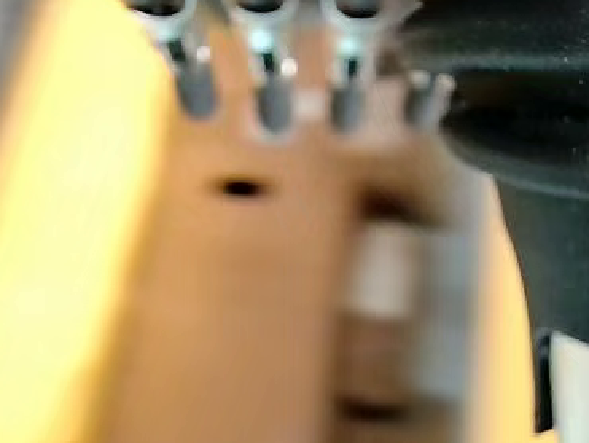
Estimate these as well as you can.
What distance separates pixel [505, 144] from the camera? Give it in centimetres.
approximately 6.6 cm
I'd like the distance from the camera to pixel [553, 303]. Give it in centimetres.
approximately 7.9 cm
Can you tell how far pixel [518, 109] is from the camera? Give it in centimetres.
approximately 6.6 cm
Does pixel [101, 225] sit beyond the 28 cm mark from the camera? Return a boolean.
true
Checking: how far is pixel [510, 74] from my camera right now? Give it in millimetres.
approximately 64 mm
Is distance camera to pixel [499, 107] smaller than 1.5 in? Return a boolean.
false
